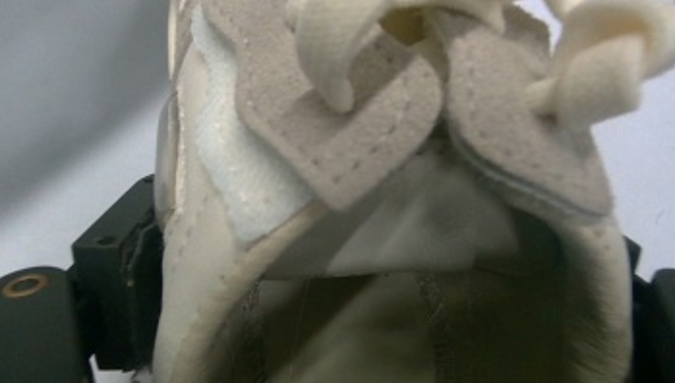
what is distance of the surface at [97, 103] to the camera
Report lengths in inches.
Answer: About 4.3 inches from the camera.
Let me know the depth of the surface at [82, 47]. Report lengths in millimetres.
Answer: The surface at [82, 47] sits about 112 millimetres away.
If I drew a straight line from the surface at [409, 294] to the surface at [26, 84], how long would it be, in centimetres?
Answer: roughly 11.3 centimetres
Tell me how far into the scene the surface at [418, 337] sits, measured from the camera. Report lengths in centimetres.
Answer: Its depth is about 7.9 centimetres.
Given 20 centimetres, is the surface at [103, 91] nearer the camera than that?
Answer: Yes.
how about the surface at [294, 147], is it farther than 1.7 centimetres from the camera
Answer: Yes.
